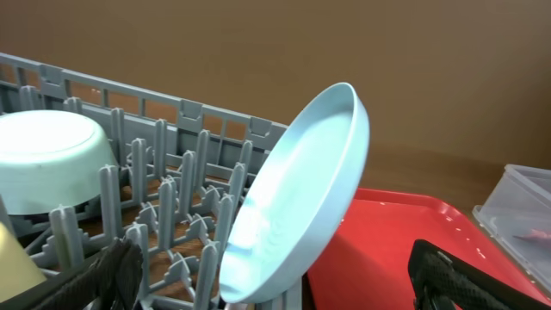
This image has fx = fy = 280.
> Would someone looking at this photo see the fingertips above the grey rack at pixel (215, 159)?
no
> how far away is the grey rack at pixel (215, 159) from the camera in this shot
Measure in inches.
16.7 inches
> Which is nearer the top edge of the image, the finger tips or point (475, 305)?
the finger tips
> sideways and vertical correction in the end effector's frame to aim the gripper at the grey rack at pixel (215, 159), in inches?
left 3.6 inches and down 4.7 inches
